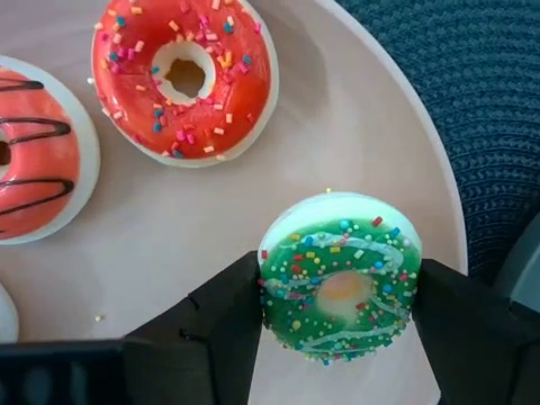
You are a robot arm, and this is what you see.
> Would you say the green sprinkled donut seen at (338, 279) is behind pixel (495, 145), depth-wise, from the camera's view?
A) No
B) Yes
A) No
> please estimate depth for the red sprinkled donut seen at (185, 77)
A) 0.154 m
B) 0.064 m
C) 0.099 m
C) 0.099 m
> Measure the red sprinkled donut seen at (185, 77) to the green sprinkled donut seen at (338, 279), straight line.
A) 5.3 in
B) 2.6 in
B) 2.6 in
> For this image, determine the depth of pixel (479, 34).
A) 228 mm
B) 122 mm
B) 122 mm
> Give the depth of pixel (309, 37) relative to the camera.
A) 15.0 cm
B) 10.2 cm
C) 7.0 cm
B) 10.2 cm
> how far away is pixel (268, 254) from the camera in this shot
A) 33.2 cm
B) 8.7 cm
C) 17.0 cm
B) 8.7 cm
